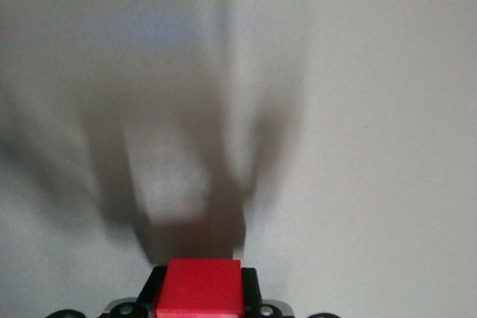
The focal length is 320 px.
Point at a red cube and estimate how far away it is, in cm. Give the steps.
Position in the image: (200, 303)
Edge pixels: (157, 315), (243, 315)
Span in pixels = 243 - 157 = 86 px
Real span ≈ 3.4 cm
Depth = focal length · real span / span in pixels = 320 · 3.4 / 86 = 12.7 cm
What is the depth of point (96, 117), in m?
0.127
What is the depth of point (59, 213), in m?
0.145
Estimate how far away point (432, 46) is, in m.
0.130
